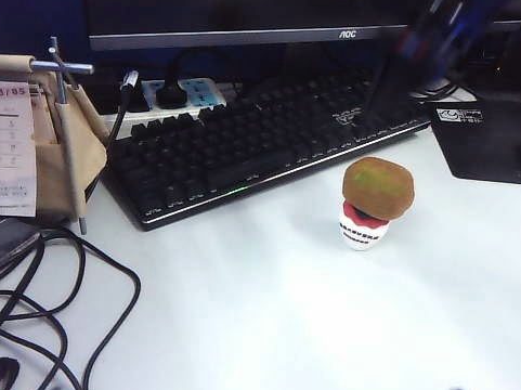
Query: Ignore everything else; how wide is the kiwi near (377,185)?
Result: 0.067 metres or so.
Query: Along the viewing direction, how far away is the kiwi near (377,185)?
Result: I'd say 0.457 metres.
